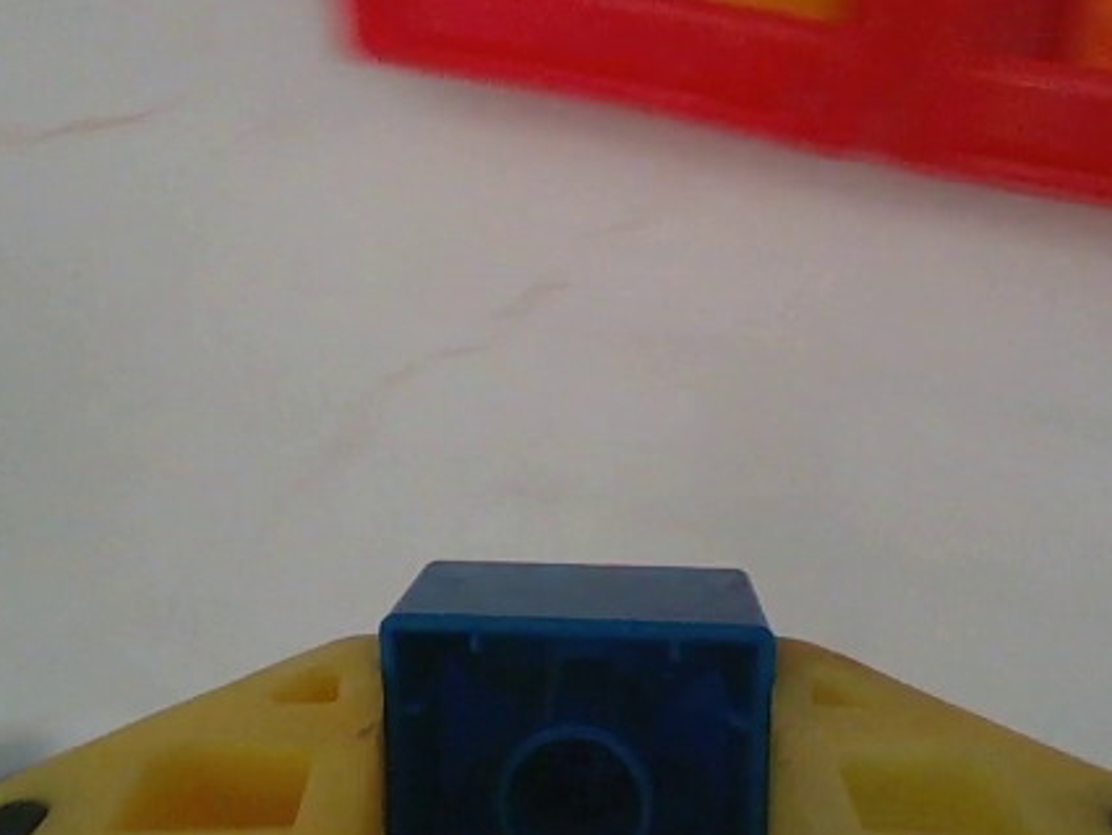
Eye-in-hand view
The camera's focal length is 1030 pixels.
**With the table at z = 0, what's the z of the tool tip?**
14.9 cm

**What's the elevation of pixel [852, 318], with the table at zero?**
0.0 cm

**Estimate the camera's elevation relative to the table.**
24.4 cm

